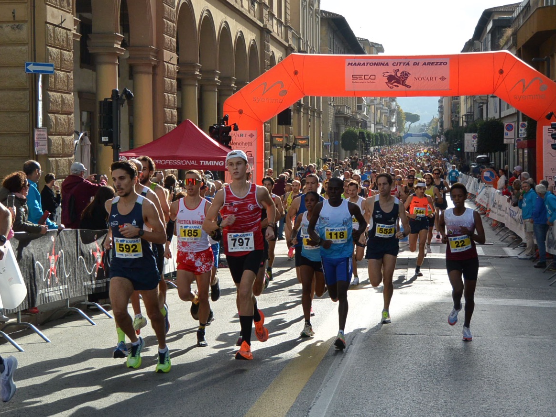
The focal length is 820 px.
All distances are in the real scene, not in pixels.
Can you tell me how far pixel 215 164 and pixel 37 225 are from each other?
8.43 metres

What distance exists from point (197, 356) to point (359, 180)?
12718mm

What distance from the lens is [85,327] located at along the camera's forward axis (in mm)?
9607

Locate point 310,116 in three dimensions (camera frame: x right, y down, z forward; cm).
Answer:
(244, -676, 6024)

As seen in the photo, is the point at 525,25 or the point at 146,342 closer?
the point at 146,342

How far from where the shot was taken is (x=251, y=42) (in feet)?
123

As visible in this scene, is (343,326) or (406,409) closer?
(406,409)

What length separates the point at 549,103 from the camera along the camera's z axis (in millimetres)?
20868

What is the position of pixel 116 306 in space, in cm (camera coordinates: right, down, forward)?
(-136, 83, 692)

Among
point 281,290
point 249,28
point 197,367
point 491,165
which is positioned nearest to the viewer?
point 197,367

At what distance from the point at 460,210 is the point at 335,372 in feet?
9.49

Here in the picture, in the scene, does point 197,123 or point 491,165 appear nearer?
point 197,123

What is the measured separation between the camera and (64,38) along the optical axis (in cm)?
1696

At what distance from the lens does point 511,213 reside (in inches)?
871

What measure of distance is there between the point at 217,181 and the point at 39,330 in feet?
21.4

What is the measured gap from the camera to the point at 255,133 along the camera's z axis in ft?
73.0

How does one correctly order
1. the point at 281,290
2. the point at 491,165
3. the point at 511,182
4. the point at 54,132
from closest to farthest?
the point at 281,290, the point at 54,132, the point at 511,182, the point at 491,165

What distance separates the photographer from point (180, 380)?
6790 millimetres

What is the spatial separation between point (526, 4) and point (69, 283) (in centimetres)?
4549

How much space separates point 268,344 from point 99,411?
2821 millimetres

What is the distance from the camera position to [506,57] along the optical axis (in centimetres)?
2073

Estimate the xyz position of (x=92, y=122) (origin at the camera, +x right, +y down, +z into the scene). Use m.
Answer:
(-5.90, -2.75, 26.06)

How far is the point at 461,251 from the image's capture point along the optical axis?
8.79m
